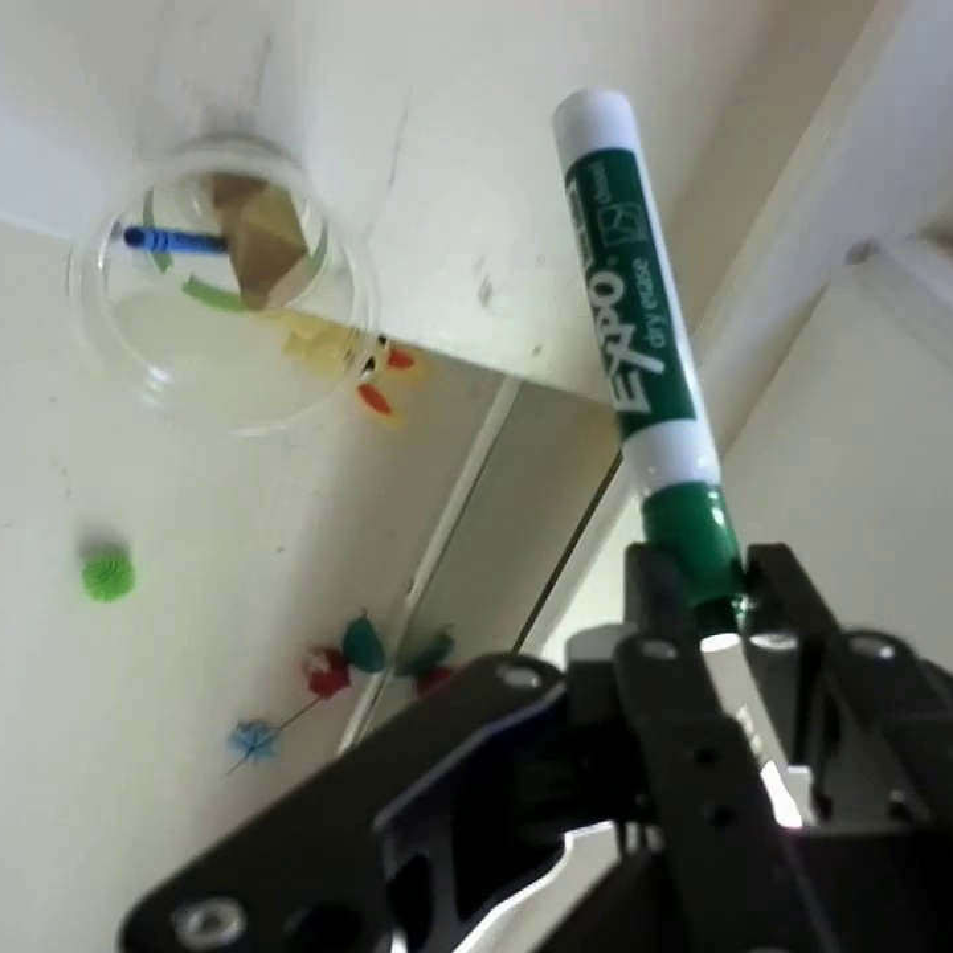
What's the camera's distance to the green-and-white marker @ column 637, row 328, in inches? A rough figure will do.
The camera is 7 inches from the green-and-white marker @ column 637, row 328.

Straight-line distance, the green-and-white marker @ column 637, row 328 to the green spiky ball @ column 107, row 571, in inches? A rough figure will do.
Estimated: 26 inches.

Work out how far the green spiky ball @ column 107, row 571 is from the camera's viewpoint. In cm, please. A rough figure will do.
Its depth is about 74 centimetres.

